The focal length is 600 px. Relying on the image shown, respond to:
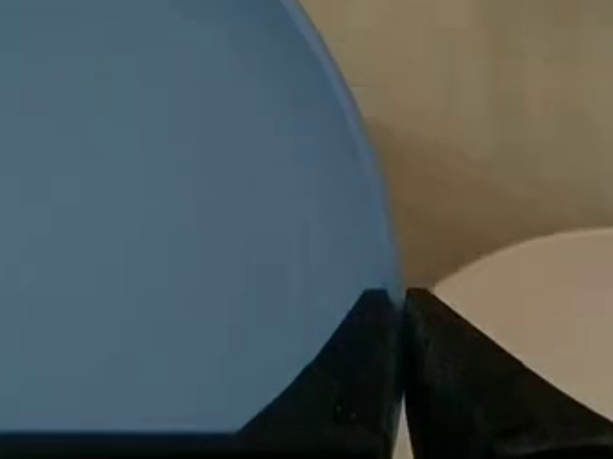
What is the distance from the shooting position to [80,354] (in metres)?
0.147

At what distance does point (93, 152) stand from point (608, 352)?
182 mm

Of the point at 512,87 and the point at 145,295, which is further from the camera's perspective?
the point at 512,87

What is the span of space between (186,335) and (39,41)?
0.075 meters

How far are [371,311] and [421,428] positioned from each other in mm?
18

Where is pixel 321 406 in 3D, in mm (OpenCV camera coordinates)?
(2, 19, 64)

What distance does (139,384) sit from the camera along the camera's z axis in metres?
0.144

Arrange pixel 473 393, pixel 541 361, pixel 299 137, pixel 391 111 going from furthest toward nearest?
pixel 391 111, pixel 541 361, pixel 299 137, pixel 473 393

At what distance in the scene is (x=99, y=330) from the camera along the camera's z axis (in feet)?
0.477

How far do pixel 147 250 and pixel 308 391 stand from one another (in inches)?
3.25

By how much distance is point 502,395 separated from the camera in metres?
0.065

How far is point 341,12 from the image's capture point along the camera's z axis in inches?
10.07

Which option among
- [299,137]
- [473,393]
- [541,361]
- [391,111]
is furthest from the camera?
[391,111]

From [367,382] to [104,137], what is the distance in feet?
0.315

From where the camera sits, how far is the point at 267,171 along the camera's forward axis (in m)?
0.130

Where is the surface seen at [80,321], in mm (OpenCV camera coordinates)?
(-53, 22, 146)

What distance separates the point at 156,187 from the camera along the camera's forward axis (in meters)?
0.138

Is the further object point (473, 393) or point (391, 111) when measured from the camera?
point (391, 111)

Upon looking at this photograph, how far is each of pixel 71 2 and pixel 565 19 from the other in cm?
19.3

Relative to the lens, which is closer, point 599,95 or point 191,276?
point 191,276

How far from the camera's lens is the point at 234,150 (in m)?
0.132

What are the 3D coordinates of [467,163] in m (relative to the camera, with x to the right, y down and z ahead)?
(0.067, -0.027, 0.245)

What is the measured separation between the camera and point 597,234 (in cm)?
19.9
